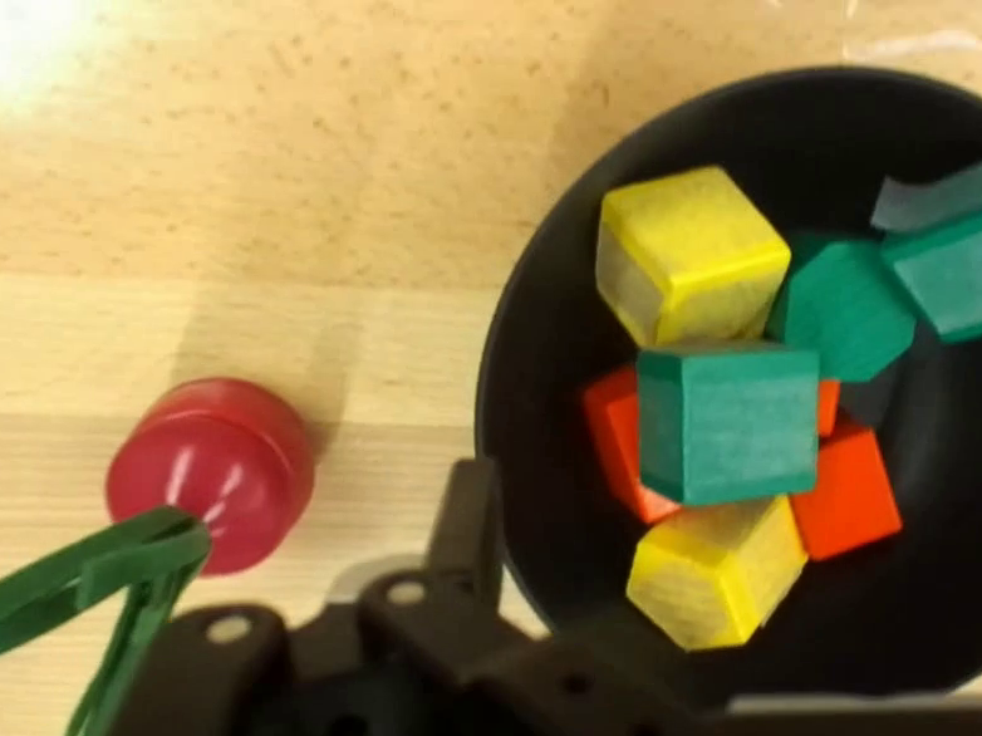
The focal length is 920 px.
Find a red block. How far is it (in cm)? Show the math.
Pixel: (845, 513)
Edges: (792, 503), (886, 472)
Size in pixels = √((886 − 792)² + (503 − 472)²) = 99 px
Actual size ≈ 2.9 cm
Distance from the camera = focal length × actual size / size in pixels = 920 × 2.9 / 99 = 26.9 cm
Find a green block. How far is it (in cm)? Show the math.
Pixel: (728, 393)
Edges: (639, 427), (815, 419)
Size in pixels = √((815 − 639)² + (427 − 419)²) = 176 px
Actual size ≈ 4.5 cm
Distance from the camera = focal length × actual size / size in pixels = 920 × 4.5 / 176 = 23.5 cm
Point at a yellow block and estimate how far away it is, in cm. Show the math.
Pixel: (695, 255)
Edges: (597, 263), (787, 247)
Size in pixels = √((787 − 597)² + (263 − 247)²) = 191 px
Actual size ≈ 5.2 cm
Distance from the camera = focal length × actual size / size in pixels = 920 × 5.2 / 191 = 25.0 cm
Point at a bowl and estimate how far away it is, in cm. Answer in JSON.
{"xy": [901, 617], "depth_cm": 27.8}
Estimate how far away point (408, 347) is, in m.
0.287
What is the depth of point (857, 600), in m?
0.287
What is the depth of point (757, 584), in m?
0.256
